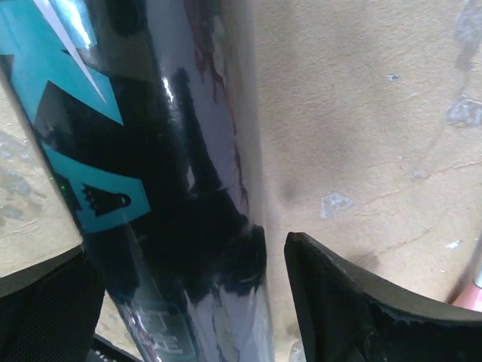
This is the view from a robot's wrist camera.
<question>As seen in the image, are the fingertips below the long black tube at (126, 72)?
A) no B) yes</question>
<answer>B</answer>
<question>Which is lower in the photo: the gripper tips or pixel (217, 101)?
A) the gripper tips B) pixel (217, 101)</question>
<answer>A</answer>
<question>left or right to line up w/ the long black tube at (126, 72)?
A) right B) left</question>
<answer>B</answer>
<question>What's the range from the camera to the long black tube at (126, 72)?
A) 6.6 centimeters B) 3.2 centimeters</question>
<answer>A</answer>
